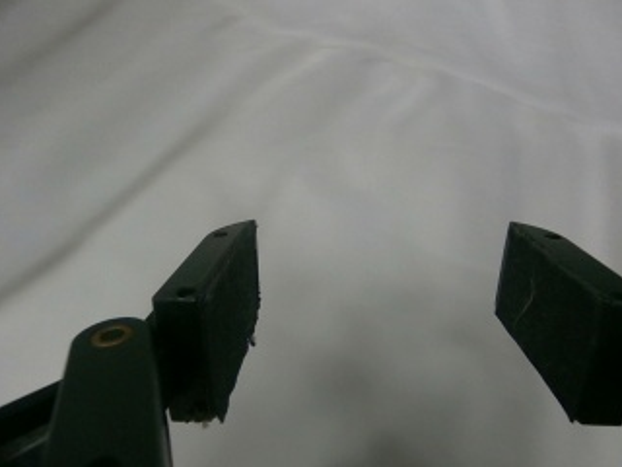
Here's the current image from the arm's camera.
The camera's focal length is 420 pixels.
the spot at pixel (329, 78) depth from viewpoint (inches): 9.2
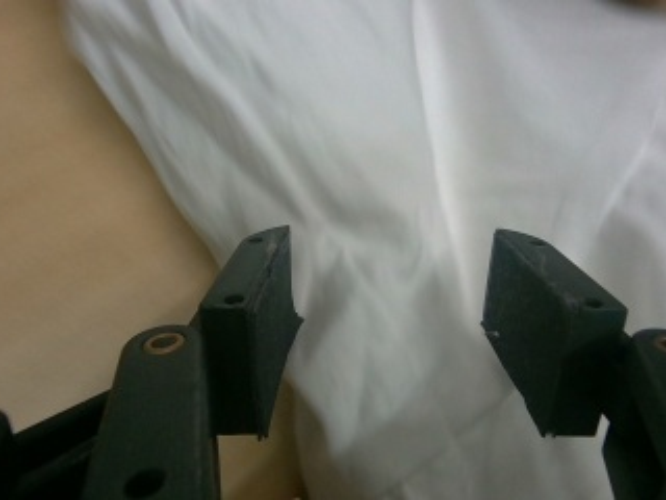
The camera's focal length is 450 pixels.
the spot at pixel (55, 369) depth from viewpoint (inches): 4.9
